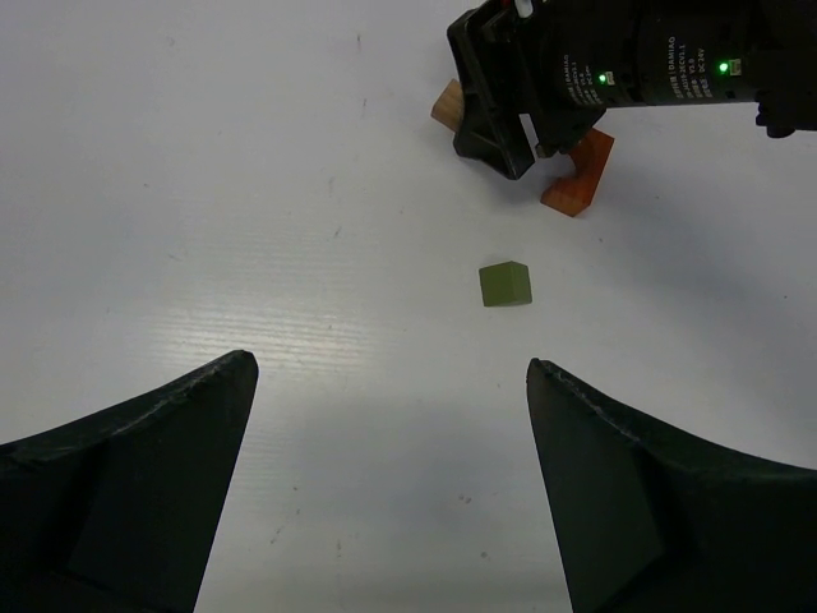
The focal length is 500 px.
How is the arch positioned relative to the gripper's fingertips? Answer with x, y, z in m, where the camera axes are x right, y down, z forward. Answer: 0.131, -0.114, 0.220
